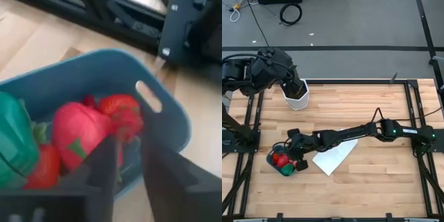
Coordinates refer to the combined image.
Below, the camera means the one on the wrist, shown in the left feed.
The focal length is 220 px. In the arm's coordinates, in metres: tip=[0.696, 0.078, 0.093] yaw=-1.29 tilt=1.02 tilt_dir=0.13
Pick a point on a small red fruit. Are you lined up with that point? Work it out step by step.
Small red fruit: at (124, 115)
Going straight down, the gripper lands at: (98, 189)
Error right in the picture ~ 0.011 m
Error up in the picture ~ 0.045 m
Picture right, in the arm's axes = (cos(yaw), sin(yaw)) = (cos(-1.29), sin(-1.29)) = (0.277, -0.961)
Picture up, in the arm's axes = (-sin(yaw), cos(yaw)) = (0.961, 0.277)
Move = error right * picture right + error up * picture up = 0.011 * (0.277, -0.961) + 0.045 * (0.961, 0.277) = (0.046, 0.002) m
Target = tip + move = (0.696, 0.078) + (0.046, 0.002) = (0.742, 0.080) m
Length of the move = sqrt(0.046**2 + 0.002**2) = 0.046 m
Lined up (within 0.02 m)? 0.046 >= 0.02, so no
